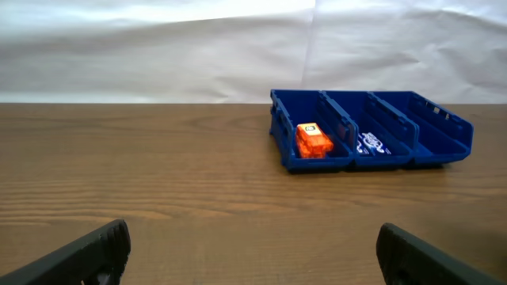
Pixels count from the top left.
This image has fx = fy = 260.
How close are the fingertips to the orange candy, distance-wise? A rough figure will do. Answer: 320 mm
